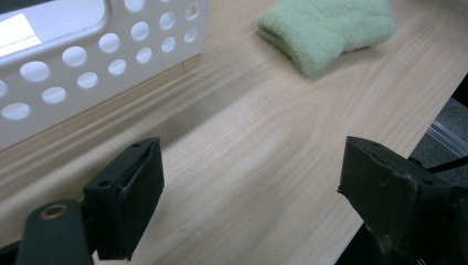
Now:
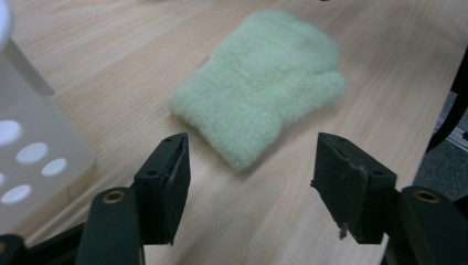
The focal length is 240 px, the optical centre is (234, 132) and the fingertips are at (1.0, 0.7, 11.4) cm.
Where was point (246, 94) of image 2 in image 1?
[320, 19]
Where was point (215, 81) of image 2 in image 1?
[297, 7]
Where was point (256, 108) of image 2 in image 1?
[327, 30]
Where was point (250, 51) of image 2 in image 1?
out of view
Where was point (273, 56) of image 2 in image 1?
out of view
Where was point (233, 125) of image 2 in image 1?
[310, 37]
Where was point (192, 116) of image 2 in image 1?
[281, 25]
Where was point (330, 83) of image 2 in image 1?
[384, 23]
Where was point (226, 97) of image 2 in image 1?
[305, 19]
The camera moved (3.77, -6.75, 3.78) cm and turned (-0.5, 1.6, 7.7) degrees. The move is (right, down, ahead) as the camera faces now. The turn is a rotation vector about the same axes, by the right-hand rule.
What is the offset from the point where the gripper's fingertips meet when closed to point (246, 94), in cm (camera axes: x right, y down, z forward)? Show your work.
Same point in image 1: (320, 19)
Lens distortion: small
With the camera's turn undone = (320, 19) rotated by (0.5, -1.6, -7.7) degrees = (297, 7)
Parallax in y = 7 - 94 = -87 px
Pixels from centre = 7 - 132 = -125 px
Depth = (focal length * move down - pixels from centre * move ahead) / parallax = (240 * (-6.75) - (-125) * 3.78) / (-87) = (-1620 - (-472.5)) / (-87) = -1147.5 / (-87) = 13.2 cm
Right of the camera = (x - centre x) * depth / focal length = (246 - 234) * 13.2 / 240 = 0.7 cm
Down from the camera = (y - centre y) * depth / focal length = (94 - 132) * 13.2 / 240 = -2.1 cm
Offset = (right, down, depth) - fingertips = (0.7, -2.1, 13.2) - (1.0, 0.7, 11.4) = (-0.3, -2.8, 1.8) cm
Would closing now pinch that exact spot? no
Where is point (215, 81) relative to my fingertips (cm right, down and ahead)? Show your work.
Same point in image 1: (297, 7)
Lens distortion: small
With the camera's turn undone = (297, 7) rotated by (0.5, -1.6, -7.7) degrees = (273, -2)
Parallax in y = -2 - 81 = -83 px
Pixels from centre = -2 - 132 = -134 px
Depth = (focal length * move down - pixels from centre * move ahead) / parallax = (240 * (-6.75) - (-134) * 3.78) / (-83) = (-1620 - (-506.52)) / (-83) = -1113.48 / (-83) = 13.4 cm
Right of the camera = (x - centre x) * depth / focal length = (215 - 234) * 13.4 / 240 = -1.1 cm
Down from the camera = (y - centre y) * depth / focal length = (81 - 132) * 13.4 / 240 = -2.8 cm
Offset = (right, down, depth) - fingertips = (-1.1, -2.8, 13.4) - (1.0, 0.7, 11.4) = (-2.1, -3.5, 2.0) cm
Would closing now pinch that exact spot? no
